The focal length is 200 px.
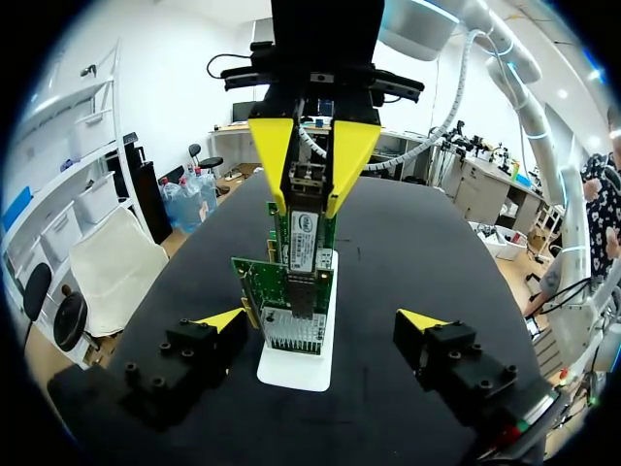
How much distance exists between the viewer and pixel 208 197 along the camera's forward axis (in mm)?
1708

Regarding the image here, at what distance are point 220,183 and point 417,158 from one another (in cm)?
274.6

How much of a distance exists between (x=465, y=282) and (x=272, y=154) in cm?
38.2

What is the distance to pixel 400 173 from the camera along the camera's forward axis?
8.296 feet

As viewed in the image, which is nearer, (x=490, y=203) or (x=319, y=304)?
(x=319, y=304)

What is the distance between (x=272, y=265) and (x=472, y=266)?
1.349 ft

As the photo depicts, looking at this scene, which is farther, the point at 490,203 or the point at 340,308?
the point at 490,203

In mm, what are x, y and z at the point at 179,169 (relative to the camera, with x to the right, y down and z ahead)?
(-1629, -786, 1855)

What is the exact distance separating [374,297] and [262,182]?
50.1 centimetres

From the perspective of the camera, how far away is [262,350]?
0.204 meters

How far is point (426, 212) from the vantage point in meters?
0.508

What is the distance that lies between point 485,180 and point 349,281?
6.107 ft

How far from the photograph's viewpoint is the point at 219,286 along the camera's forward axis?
0.920ft

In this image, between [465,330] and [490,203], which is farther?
[490,203]

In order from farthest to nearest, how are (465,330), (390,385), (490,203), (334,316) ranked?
(490,203), (334,316), (390,385), (465,330)

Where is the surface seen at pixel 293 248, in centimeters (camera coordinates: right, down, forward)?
(-1.3, 0.5, 10.1)

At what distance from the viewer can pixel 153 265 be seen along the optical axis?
0.729m

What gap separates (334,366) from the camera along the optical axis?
0.653 ft

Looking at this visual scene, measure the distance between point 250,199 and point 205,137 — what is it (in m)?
2.468

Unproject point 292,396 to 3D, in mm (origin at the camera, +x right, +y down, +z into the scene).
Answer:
(-29, 168, 166)

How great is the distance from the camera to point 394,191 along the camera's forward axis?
60.0 cm

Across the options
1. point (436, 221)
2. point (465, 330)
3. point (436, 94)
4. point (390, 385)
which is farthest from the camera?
point (436, 94)

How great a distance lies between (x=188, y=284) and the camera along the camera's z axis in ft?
0.898
